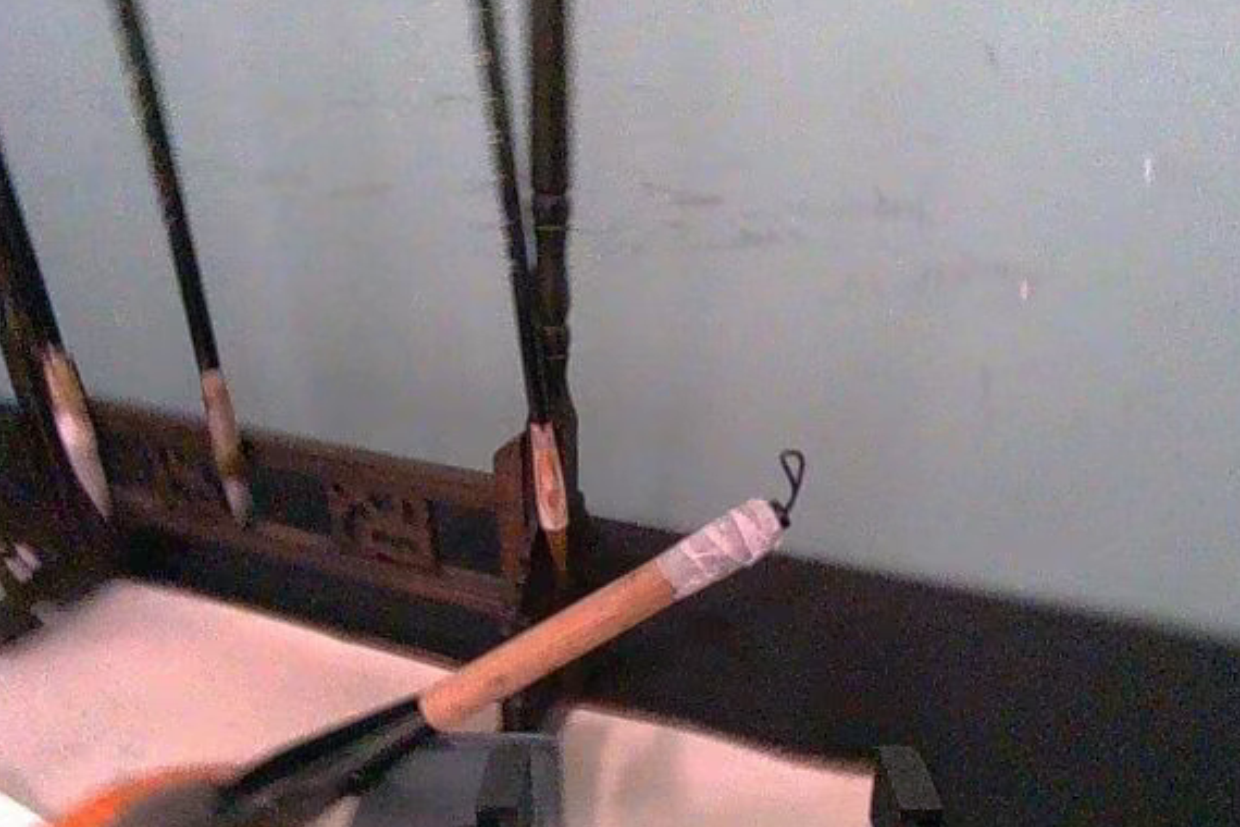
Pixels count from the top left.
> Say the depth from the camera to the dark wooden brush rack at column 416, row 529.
Approximately 0.334 meters.
